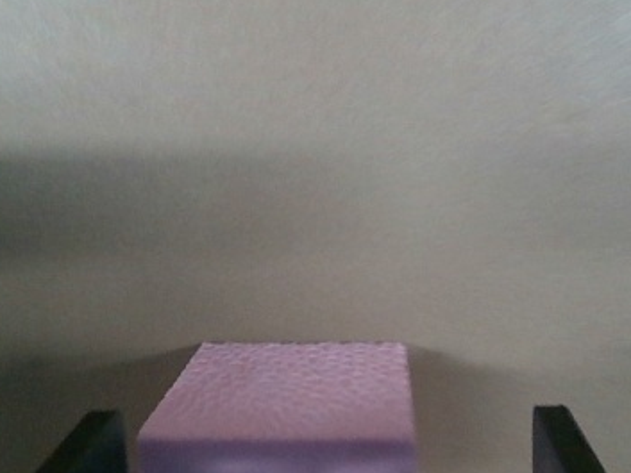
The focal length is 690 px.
Depth estimate for pixel [263, 29], please. 192 mm
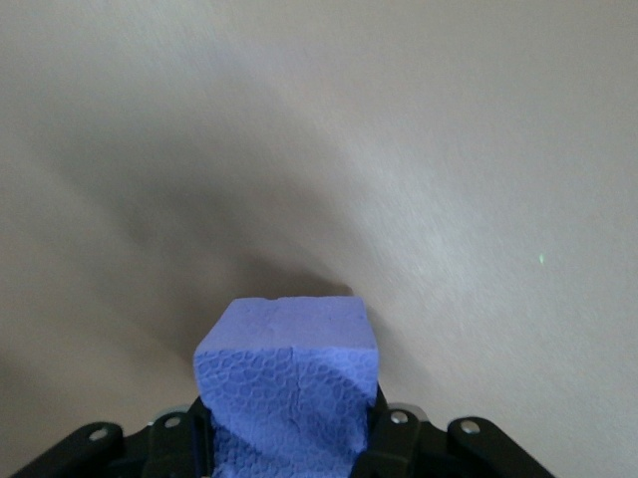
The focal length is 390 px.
Depth estimate for pixel [125, 441], please. 107 mm
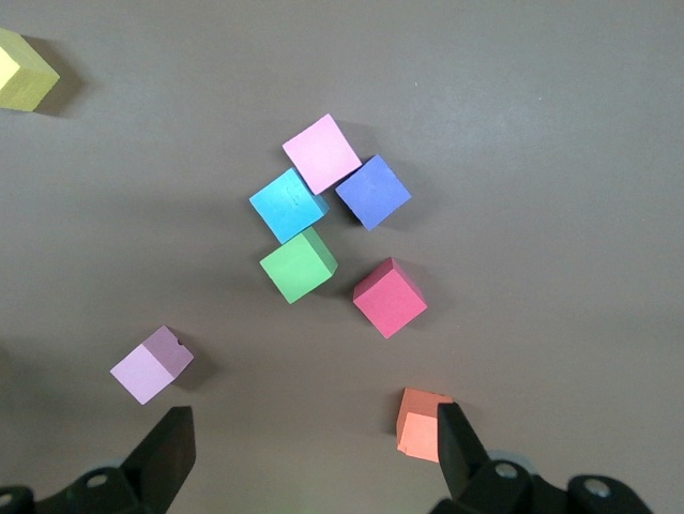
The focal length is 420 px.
Depth estimate for pixel [211, 62], please. 476 mm
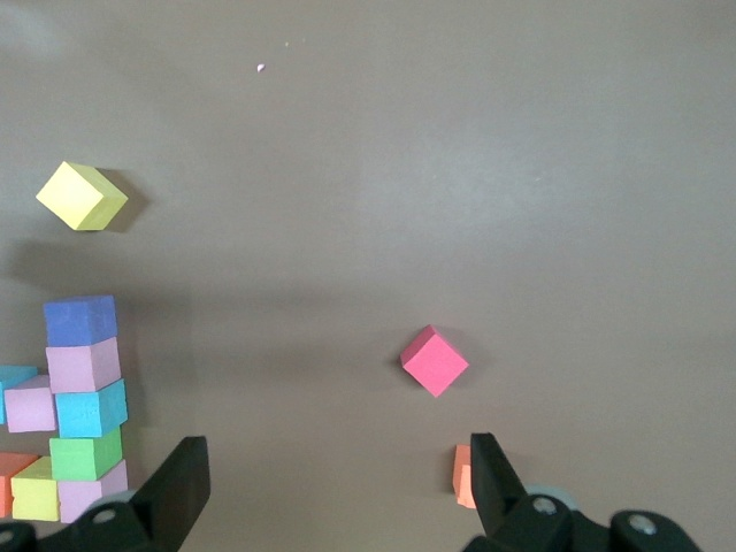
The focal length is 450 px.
Depth estimate for pixel [506, 219], please. 596 mm
